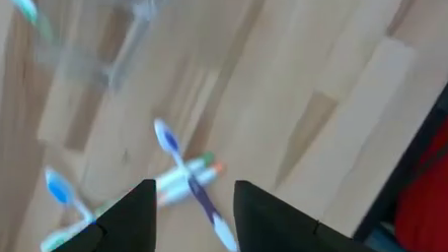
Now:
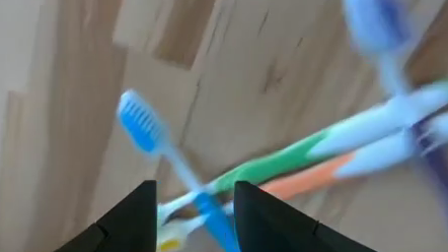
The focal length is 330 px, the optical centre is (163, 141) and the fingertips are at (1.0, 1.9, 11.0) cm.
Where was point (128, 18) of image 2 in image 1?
[46, 124]
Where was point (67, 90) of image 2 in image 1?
[4, 167]
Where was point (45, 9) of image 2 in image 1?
out of view
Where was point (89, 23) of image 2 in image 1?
[20, 126]
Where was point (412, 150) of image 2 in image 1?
[189, 191]
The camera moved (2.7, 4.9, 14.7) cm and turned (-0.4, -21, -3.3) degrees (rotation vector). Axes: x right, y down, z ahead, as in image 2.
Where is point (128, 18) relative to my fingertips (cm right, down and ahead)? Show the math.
Match in image 1: (46, 124)
Lens distortion: small
Corrected for the turn = (46, 124) rotated by (0.4, 21, 3.3) degrees = (173, 120)
Parallax in y = 120 - 18 = 102 px
Pixels from centre = 120 - 141 = -21 px
Depth = (focal length * move down - pixels from centre * move ahead) / parallax = (330 * 4.9 - (-21) * 14.7) / 102 = (1617 - (-308.7)) / 102 = 1925.7 / 102 = 18.9 cm
Right of the camera = (x - centre x) * depth / focal length = (128 - 163) * 18.9 / 330 = -2.0 cm
Down from the camera = (y - centre y) * depth / focal length = (18 - 141) * 18.9 / 330 = -7.0 cm
From the fingertips = (right, down, depth) - fingertips = (-2.0, -7.0, 18.9) - (1.0, 1.9, 11.0) = (-3.0, -8.9, 7.9) cm
Is that point where the fingertips would close? no
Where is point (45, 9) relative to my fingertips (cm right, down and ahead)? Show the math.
Match in image 1: out of view, so can't triangulate
Estimated depth: about 19.3 cm
Right of the camera = (x - centre x) * depth / focal length = (45 - 163) * 19.3 / 330 = -6.9 cm
Down from the camera = (y - centre y) * depth / focal length = (9 - 141) * 19.3 / 330 = -7.7 cm
From the fingertips = (right, down, depth) - fingertips = (-6.9, -7.7, 19.3) - (1.0, 1.9, 11.0) = (-7.9, -9.6, 8.3) cm
Is that point where the fingertips would close? no
